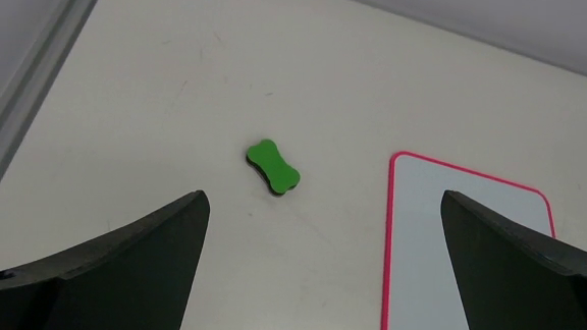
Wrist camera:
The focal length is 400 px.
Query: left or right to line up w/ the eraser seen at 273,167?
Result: Left
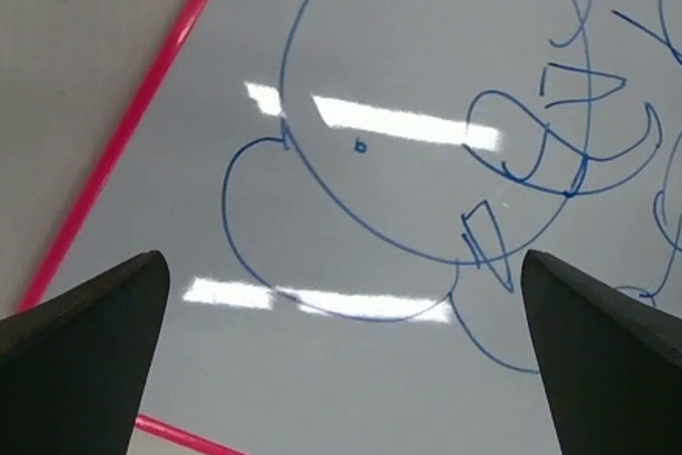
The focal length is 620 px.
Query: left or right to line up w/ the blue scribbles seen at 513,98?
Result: Right
